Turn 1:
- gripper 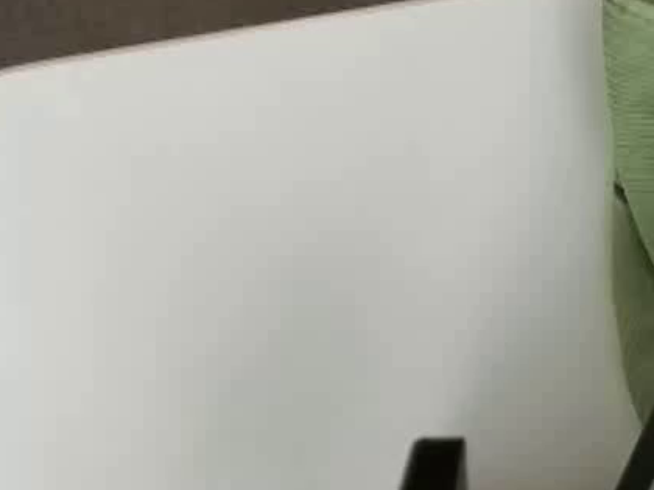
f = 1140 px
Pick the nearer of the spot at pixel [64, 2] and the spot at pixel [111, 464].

the spot at pixel [111, 464]

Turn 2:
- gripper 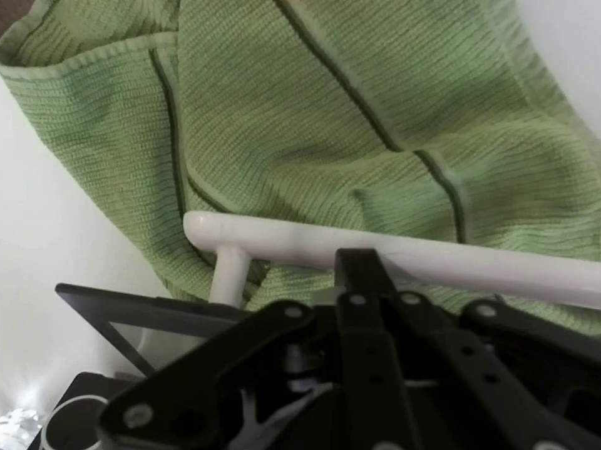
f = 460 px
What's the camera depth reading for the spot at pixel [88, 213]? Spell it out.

twenty-nine centimetres

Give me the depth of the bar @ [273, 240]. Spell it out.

nineteen centimetres

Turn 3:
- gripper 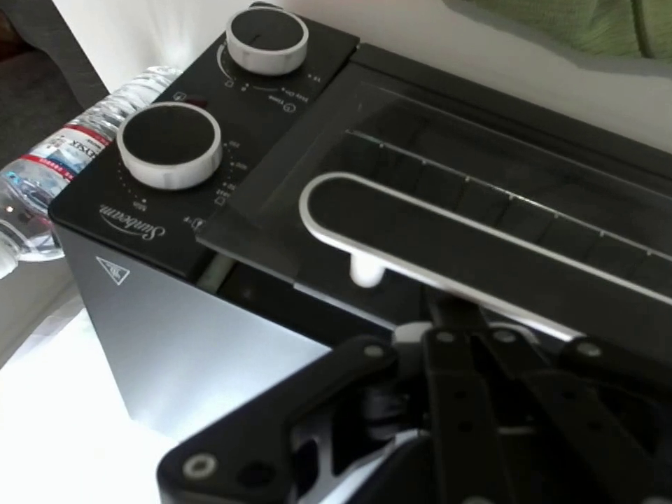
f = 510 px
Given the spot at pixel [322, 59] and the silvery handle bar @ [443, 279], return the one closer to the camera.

the silvery handle bar @ [443, 279]

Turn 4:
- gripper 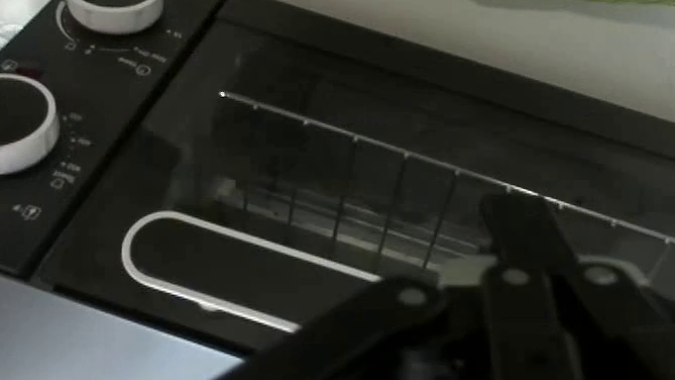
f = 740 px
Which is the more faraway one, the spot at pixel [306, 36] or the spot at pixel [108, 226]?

the spot at pixel [306, 36]

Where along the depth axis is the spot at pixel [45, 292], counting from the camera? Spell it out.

twenty-seven centimetres

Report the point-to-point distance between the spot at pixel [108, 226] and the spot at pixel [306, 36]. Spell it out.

fourteen centimetres

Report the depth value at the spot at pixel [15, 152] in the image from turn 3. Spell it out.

ninety-three centimetres

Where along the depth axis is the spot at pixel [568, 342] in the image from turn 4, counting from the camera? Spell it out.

ten centimetres

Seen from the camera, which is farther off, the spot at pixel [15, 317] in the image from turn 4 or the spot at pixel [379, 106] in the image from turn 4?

the spot at pixel [379, 106] in the image from turn 4

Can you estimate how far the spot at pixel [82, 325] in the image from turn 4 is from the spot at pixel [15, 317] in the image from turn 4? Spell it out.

three centimetres

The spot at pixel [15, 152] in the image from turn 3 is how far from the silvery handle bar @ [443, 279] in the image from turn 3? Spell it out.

one hundred centimetres

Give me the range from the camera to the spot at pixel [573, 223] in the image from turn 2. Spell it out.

twenty-one centimetres

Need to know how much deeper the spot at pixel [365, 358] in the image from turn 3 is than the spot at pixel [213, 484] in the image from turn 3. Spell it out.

three centimetres

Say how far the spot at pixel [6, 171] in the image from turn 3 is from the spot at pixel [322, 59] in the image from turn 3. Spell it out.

twenty centimetres

